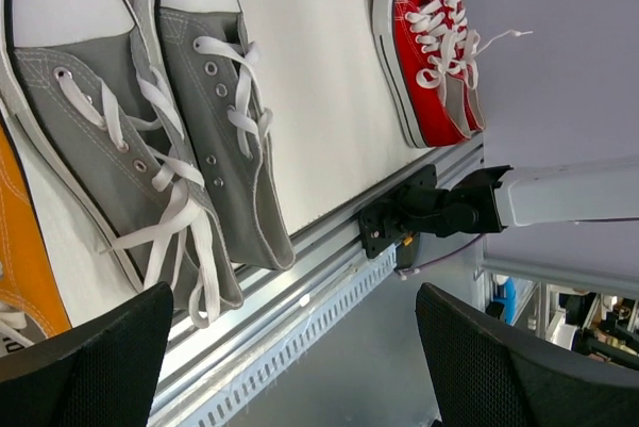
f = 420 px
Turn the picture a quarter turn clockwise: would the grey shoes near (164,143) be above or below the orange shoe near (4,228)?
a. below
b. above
a
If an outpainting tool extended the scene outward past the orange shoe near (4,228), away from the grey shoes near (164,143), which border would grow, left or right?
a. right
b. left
b
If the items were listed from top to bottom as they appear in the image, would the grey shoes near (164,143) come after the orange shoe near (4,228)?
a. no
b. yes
a
